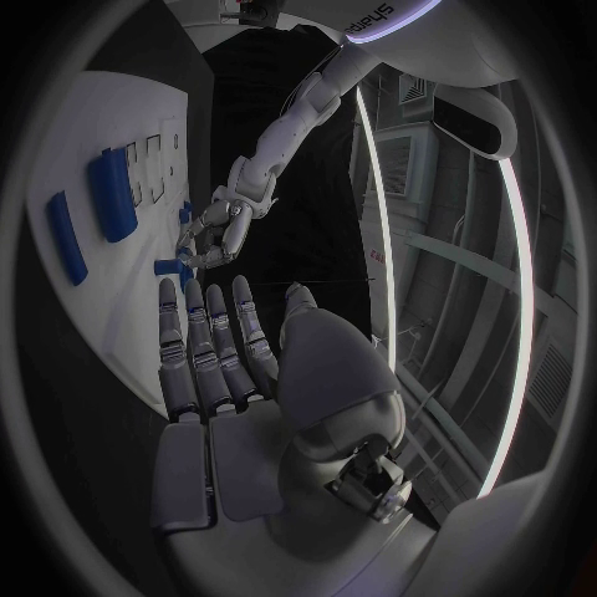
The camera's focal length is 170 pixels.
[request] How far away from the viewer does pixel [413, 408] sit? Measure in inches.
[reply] 72.7in
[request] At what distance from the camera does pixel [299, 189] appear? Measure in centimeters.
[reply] 94.8cm
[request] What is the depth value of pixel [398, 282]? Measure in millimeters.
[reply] 2006mm
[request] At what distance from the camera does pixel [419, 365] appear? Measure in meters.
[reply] 2.027m
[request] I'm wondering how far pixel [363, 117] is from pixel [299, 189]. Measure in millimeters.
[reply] 1617mm
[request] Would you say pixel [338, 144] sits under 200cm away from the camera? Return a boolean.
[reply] True
